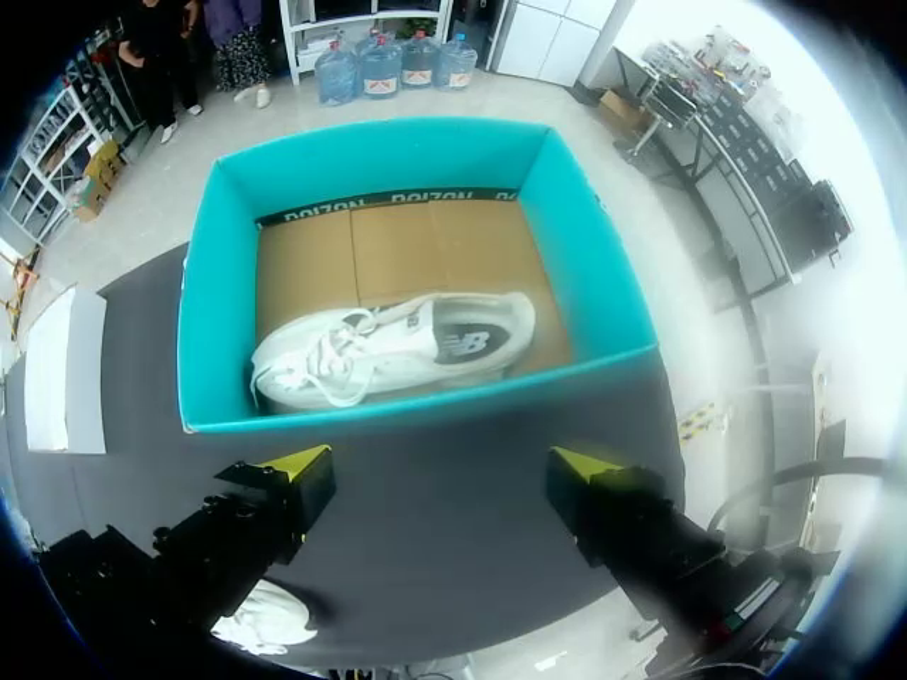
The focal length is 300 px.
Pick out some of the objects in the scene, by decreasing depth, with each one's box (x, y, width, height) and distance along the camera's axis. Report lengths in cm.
brown cardboard box: [257, 201, 316, 174]; 37.1 cm
teal cardboard box: [177, 118, 479, 314]; 29.5 cm
white sneaker: [251, 293, 285, 116]; 25.3 cm

